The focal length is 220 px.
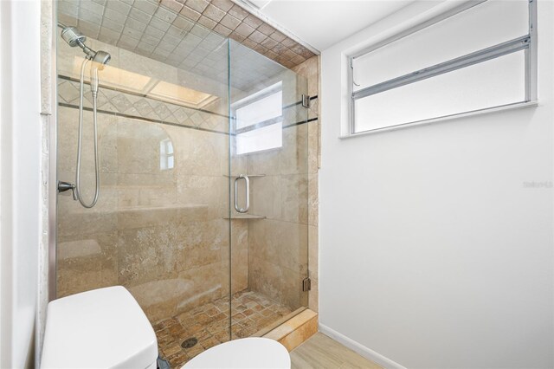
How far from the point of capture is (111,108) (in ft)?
5.45

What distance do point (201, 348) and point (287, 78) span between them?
89.2 inches

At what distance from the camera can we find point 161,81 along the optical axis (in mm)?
1901

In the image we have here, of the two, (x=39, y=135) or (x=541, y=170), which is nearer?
(x=39, y=135)

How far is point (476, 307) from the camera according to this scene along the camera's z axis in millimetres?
1215

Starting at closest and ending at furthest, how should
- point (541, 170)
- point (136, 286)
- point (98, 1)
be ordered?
point (541, 170) → point (98, 1) → point (136, 286)

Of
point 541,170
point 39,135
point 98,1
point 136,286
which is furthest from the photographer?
point 136,286

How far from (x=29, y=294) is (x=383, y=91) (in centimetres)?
203

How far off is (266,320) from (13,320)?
1.74 metres

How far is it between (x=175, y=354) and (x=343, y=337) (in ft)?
4.11

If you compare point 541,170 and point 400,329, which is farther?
point 400,329

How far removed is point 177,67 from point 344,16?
4.56 feet

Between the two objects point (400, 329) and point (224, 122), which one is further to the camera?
point (224, 122)

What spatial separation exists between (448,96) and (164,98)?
2.09 m

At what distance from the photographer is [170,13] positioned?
4.87 ft

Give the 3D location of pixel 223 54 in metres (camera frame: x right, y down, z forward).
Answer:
(-0.42, -1.03, 1.77)

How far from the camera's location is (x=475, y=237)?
3.99 feet

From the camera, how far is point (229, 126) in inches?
76.0

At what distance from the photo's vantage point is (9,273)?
39 cm

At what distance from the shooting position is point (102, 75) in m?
1.60

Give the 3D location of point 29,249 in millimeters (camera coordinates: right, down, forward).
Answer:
(-678, 177, 614)

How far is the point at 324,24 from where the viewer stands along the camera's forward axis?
1606 mm

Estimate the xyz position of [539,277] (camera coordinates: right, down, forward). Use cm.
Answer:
(123, 44, 105)
